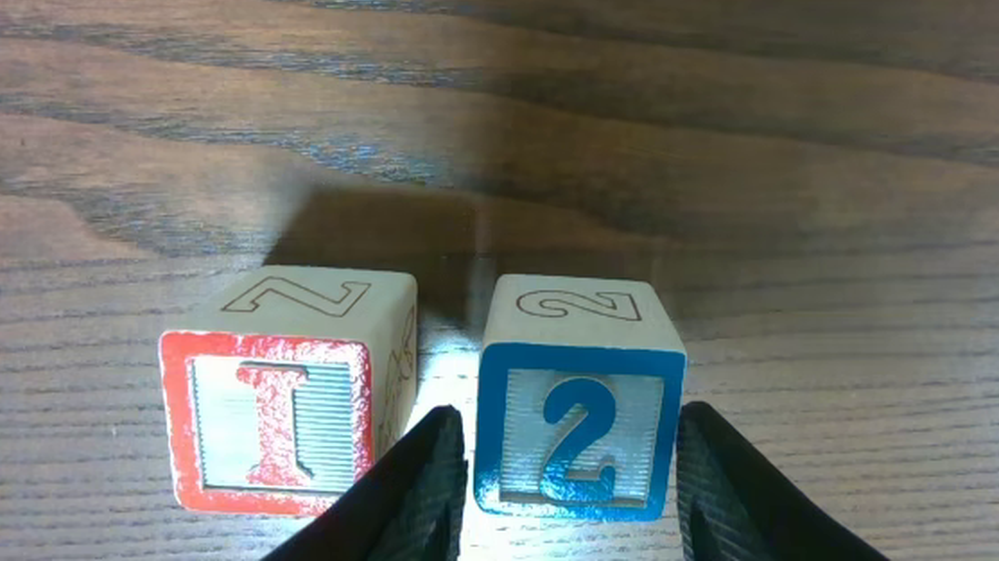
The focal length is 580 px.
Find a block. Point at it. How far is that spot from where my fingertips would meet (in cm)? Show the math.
Where the fingertips would meet: pixel (562, 449), depth ≈ 9.5 cm
Block: pixel (287, 357), depth ≈ 8.1 cm
Forward = object depth − fingertip depth = 8.1 − 9.5 = -1.4 cm
Right of the fingertips ≈ -3.8 cm
Down from the fingertips ≈ -1.8 cm
Distance = √(forward² + right² + down²) = √((-1.4)² + (-3.8)² + (-1.8)²) = 4.4 cm
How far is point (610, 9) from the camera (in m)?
0.100
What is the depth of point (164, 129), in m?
0.103
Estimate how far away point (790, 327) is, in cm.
11.6
